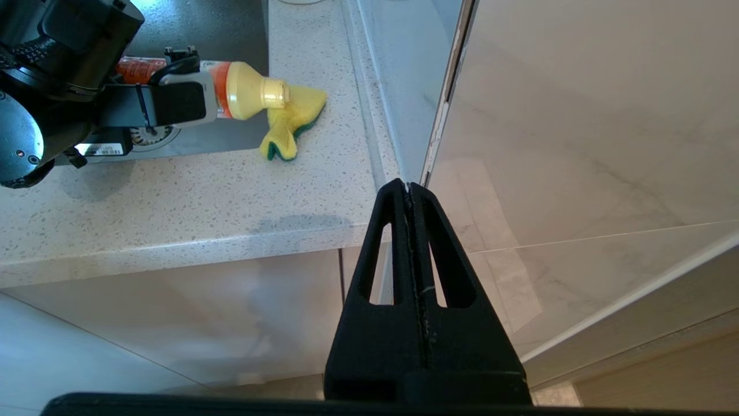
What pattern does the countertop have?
The countertop is pale with small speckles.
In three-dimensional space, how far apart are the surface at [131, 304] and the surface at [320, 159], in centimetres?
25.9
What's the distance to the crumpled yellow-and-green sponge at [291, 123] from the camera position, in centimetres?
36.7
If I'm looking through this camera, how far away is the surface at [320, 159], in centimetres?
36.4
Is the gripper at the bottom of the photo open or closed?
It's closed.
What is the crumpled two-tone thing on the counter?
It looks like a sponge.
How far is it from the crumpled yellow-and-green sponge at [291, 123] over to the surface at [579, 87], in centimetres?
26.1
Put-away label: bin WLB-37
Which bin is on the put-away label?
The label says bin WLB-37.
